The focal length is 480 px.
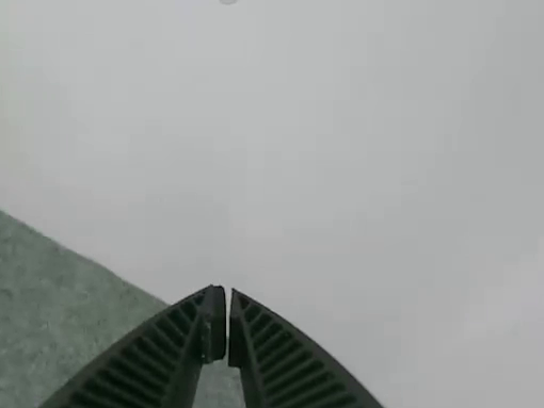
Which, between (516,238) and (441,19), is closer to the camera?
(441,19)

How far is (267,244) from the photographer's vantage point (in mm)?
574

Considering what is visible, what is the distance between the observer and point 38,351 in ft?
1.47

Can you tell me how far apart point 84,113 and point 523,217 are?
1.579ft

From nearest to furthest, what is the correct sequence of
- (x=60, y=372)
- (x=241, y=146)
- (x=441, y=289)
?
(x=60, y=372), (x=241, y=146), (x=441, y=289)

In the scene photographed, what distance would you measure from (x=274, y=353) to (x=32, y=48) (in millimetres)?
461

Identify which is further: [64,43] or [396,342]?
[396,342]

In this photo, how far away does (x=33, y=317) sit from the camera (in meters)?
0.47

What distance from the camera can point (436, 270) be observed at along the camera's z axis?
0.58 m

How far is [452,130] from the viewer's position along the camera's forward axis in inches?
19.57

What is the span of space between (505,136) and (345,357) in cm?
35.3

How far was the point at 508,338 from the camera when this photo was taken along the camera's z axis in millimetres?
600

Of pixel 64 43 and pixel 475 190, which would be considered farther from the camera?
pixel 475 190

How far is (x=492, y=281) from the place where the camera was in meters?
0.57

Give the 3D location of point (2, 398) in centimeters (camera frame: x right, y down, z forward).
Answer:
(-22.9, 16.6, 39.8)

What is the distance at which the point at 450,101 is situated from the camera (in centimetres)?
48.6

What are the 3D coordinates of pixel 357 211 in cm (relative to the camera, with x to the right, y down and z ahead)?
(9.8, 0.9, 55.3)

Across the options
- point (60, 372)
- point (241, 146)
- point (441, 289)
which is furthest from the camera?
point (441, 289)

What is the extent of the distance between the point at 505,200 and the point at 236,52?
326 millimetres

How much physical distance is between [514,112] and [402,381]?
0.39 metres

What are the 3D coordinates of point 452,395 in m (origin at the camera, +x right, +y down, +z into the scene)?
(0.246, 0.262, 0.658)

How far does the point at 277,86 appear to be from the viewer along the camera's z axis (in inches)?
19.35

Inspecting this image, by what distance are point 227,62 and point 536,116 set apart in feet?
1.02
